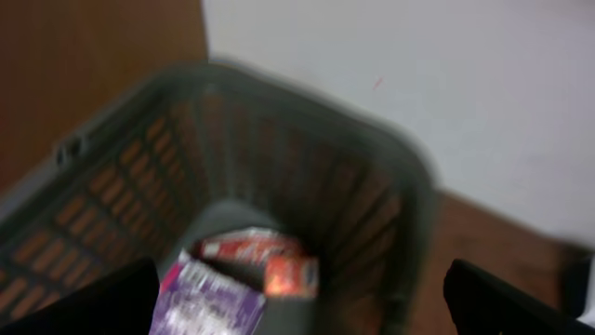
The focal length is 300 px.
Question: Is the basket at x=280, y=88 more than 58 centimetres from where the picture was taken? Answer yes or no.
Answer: no

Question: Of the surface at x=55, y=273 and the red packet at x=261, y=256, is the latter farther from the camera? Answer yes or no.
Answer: yes

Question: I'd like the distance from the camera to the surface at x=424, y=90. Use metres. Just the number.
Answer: 0.484

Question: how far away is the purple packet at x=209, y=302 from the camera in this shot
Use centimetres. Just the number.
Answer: 36.2

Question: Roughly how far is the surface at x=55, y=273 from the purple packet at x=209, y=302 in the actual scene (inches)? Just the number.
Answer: 6.3

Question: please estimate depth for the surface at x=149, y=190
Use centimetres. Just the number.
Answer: 34.6

